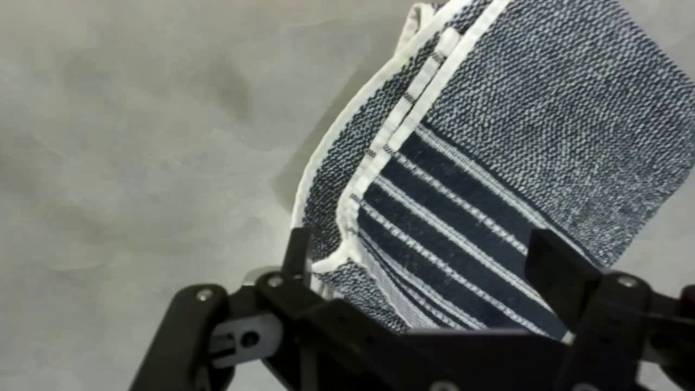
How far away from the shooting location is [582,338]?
0.279ft

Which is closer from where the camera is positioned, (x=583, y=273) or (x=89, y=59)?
(x=583, y=273)

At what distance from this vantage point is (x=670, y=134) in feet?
0.775

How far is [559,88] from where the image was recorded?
8.95 inches

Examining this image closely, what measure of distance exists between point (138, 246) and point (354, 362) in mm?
210

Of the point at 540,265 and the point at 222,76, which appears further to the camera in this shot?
the point at 222,76

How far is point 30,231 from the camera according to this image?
230 mm

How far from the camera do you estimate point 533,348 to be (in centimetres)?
9.1

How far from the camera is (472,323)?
0.839 ft

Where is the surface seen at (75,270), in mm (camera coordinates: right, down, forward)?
(-165, 45, 242)

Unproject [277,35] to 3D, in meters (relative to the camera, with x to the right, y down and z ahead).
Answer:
(-0.040, -0.093, 0.229)

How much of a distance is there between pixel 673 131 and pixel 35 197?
0.371 metres

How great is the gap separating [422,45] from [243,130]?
0.114m

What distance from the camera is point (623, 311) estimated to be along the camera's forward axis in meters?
0.094

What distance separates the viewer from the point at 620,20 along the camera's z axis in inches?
8.30

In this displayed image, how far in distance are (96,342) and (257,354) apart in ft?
0.667

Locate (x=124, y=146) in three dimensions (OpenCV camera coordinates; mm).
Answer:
(-127, -29, 228)

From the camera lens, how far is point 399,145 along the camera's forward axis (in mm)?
228

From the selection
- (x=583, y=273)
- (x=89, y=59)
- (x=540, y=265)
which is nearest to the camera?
(x=583, y=273)

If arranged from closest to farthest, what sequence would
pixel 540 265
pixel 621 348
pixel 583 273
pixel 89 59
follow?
pixel 621 348 < pixel 583 273 < pixel 540 265 < pixel 89 59

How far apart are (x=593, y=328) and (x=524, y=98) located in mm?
171

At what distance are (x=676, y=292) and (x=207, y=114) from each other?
418 mm
